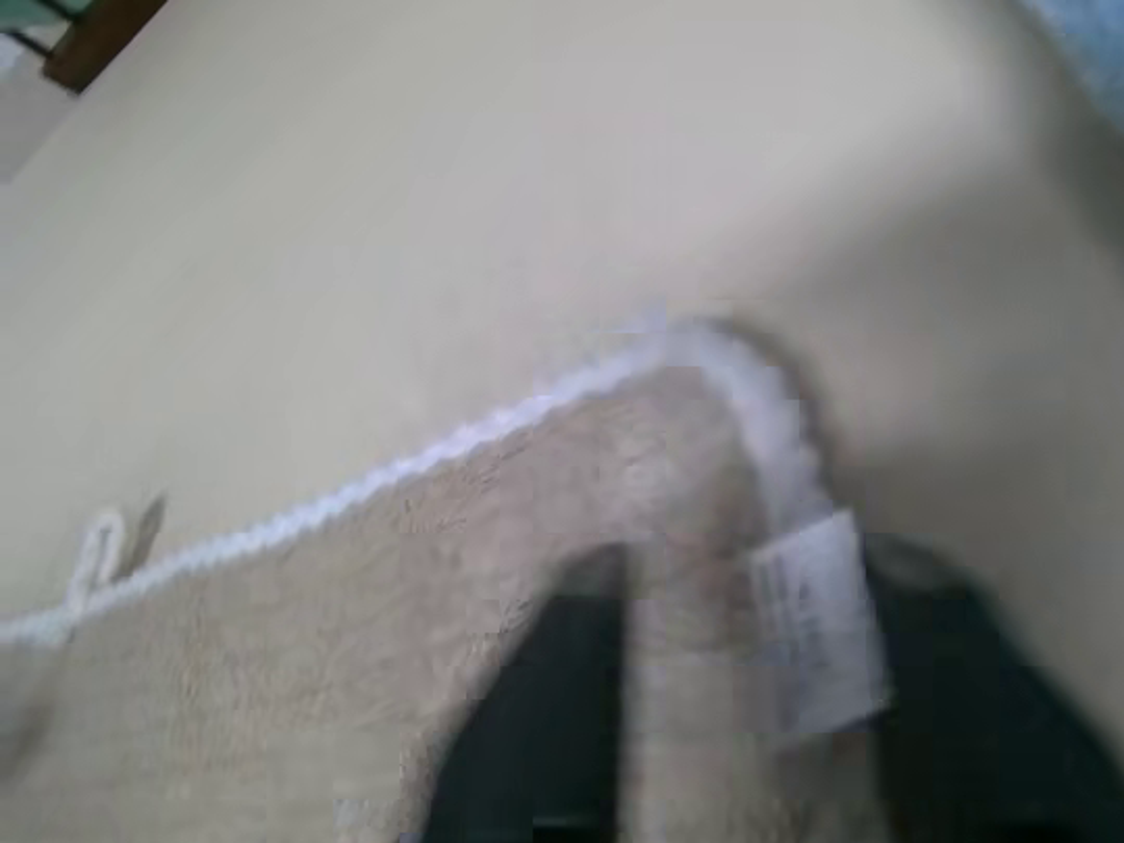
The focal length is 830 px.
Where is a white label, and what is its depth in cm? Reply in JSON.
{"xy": [814, 625], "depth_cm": 10.0}
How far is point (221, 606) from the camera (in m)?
0.205
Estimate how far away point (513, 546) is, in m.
0.143
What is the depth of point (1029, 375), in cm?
11.3
